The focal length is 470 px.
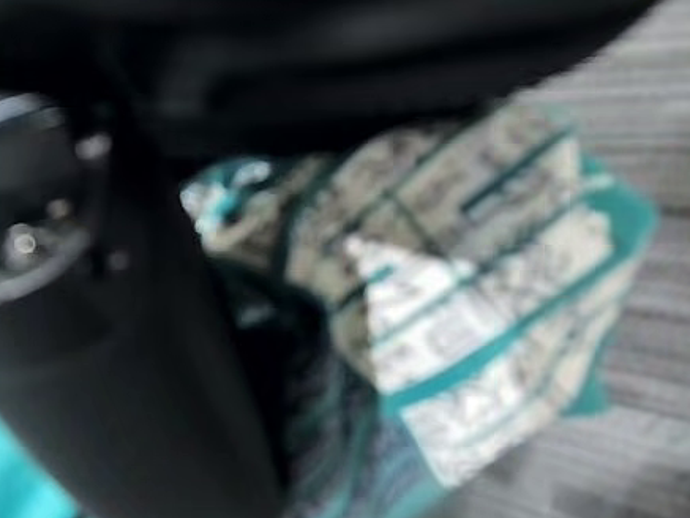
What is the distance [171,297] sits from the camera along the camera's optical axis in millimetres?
81

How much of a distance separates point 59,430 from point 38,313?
0.026 meters

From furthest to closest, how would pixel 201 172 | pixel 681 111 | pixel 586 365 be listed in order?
pixel 681 111, pixel 586 365, pixel 201 172

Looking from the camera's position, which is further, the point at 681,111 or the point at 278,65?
the point at 681,111

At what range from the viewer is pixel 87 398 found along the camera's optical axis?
0.077 meters

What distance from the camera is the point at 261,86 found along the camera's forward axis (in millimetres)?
61

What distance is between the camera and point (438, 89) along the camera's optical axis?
0.069 m

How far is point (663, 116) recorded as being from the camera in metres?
0.620

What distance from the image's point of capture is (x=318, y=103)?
0.066m

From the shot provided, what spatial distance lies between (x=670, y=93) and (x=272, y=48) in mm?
715

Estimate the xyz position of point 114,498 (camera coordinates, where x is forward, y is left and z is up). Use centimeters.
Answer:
(9.2, 4.5, -4.7)

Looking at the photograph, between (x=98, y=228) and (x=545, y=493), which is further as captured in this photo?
(x=545, y=493)

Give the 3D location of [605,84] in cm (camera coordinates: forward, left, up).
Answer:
(65.4, -33.6, 22.9)

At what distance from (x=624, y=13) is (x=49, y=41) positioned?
7.2 centimetres

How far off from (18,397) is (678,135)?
72.0 centimetres

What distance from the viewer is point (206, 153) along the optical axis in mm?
82

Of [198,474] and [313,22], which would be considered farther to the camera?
[198,474]

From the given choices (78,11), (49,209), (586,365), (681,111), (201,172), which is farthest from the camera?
(681,111)

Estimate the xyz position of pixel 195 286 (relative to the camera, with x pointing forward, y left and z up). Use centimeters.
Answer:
(8.6, 2.8, -0.5)

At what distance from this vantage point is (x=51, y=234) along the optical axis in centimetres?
6.7

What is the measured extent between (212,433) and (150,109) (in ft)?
0.210

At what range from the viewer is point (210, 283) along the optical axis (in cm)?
9.1
